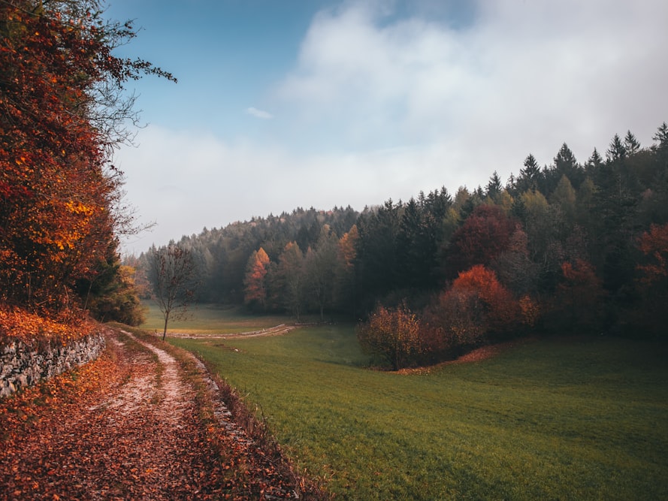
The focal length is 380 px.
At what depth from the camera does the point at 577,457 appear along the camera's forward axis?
15171mm

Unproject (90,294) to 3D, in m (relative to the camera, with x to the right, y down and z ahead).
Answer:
(-21.42, 3.84, 32.92)

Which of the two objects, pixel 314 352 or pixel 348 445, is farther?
pixel 314 352

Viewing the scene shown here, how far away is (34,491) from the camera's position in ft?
22.3

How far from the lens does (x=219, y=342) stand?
153 feet

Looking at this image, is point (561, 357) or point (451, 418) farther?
point (561, 357)

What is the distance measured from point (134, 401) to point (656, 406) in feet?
97.1

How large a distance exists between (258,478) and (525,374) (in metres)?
33.6

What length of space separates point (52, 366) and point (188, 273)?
1935cm

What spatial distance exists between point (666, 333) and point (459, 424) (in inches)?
1329

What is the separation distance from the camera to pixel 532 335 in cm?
4665

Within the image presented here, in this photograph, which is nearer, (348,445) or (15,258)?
(348,445)

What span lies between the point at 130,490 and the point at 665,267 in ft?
164

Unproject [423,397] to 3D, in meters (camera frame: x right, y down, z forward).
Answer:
(5.63, 9.31, 24.27)

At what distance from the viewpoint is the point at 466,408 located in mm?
22118

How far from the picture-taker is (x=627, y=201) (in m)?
50.2

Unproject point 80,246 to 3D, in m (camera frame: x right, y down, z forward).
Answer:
(-13.30, -0.19, 19.64)

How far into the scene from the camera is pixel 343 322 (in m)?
79.6

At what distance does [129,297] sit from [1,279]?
3582 cm

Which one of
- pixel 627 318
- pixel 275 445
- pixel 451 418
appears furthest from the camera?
pixel 627 318

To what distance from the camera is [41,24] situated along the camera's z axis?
8.47 meters

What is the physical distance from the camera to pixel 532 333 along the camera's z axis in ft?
154

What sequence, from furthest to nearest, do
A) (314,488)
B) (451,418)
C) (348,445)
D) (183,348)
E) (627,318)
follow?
(627,318) > (183,348) > (451,418) > (348,445) > (314,488)
